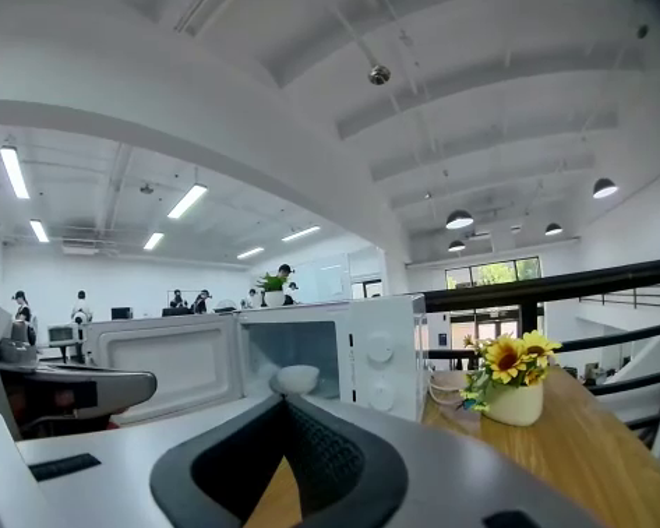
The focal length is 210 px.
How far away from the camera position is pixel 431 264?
4.790 meters

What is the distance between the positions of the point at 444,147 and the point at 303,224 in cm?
279.9

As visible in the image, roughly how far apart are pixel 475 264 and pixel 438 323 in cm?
154.3

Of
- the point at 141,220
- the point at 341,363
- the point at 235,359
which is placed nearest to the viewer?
the point at 341,363

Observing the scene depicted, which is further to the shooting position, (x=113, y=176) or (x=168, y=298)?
(x=168, y=298)

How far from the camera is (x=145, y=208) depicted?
2.749 m

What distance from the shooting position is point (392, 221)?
4303 millimetres

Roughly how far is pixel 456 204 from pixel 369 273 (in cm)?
234.9

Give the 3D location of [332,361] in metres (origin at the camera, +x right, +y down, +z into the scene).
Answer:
(0.015, 0.300, 0.615)

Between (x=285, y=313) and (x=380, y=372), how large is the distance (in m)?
0.219

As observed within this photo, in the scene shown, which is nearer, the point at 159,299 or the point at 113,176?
the point at 113,176

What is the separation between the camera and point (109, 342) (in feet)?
0.836

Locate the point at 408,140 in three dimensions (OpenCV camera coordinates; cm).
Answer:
(115.2, -176.5, 282.5)

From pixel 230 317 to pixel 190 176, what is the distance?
296.1cm

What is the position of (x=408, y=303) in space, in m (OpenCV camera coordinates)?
(0.104, 0.051, 0.274)

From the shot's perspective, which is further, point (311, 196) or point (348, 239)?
point (348, 239)

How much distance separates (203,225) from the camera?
3628 mm

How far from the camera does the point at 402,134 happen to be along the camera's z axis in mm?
2719

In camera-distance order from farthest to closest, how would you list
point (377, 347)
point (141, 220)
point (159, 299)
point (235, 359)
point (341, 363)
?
1. point (159, 299)
2. point (141, 220)
3. point (235, 359)
4. point (341, 363)
5. point (377, 347)

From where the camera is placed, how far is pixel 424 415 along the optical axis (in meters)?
0.365

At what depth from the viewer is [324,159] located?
2387 mm

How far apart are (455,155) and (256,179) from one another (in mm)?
2991

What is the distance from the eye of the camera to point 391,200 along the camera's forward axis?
408.8cm
